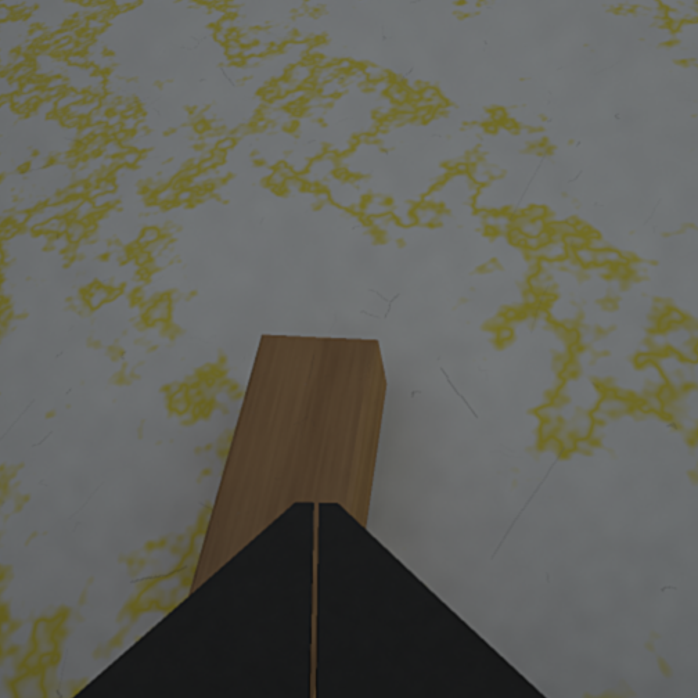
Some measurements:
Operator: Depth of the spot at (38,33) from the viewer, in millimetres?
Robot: 423
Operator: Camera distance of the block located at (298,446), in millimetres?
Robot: 186
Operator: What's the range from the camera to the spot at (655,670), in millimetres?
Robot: 168
